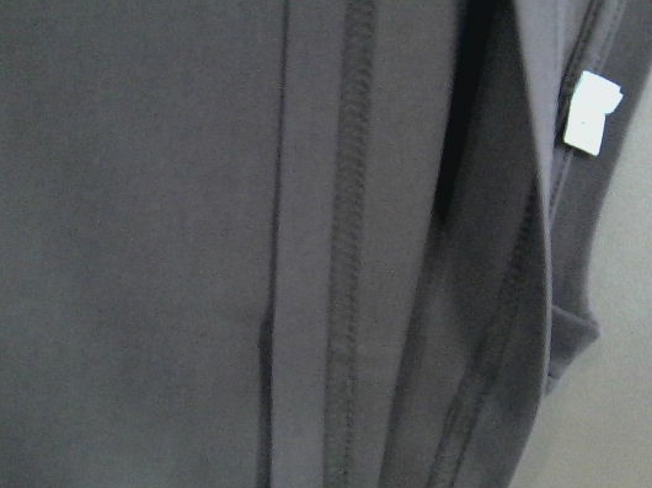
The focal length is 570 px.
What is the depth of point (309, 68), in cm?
13.5
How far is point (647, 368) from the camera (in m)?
0.171
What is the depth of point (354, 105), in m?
0.139
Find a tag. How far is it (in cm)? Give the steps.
Pixel: (589, 113)
Edges: (574, 149), (604, 78)
Size in pixels = sqrt((604 - 574)^2 + (149 - 78)^2) = 77 px
Physical size: about 2.0 cm
Distance = focal length * physical size / size in pixels = 570 * 2.0 / 77 = 14.8 cm
